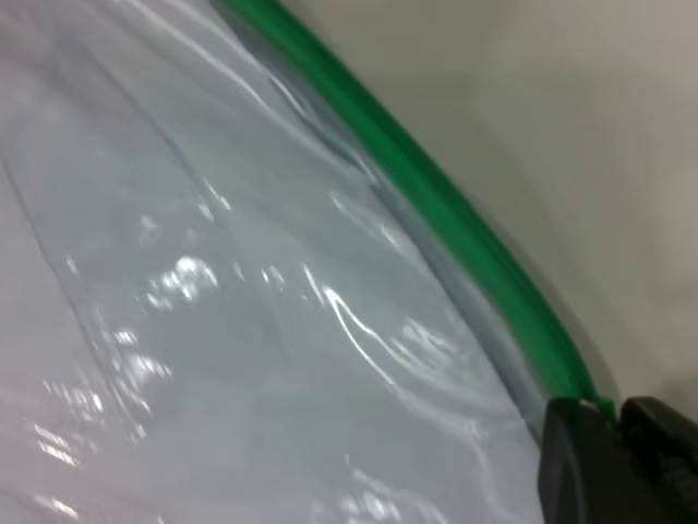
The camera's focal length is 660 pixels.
* **the spot at (647,26)-the spot at (634,471) closer to camera:** spot at (634,471)
* **the spot at (617,461) camera range (centimeters):** 10.2
* **the spot at (629,430) z distance from camera (centimeters):** 11.4
* **depth to the spot at (615,310) (centimeters):** 15.1
* **the spot at (642,247) depth value (centimeters):** 15.1
* **depth reading for the spot at (647,191) (centimeters):** 15.3
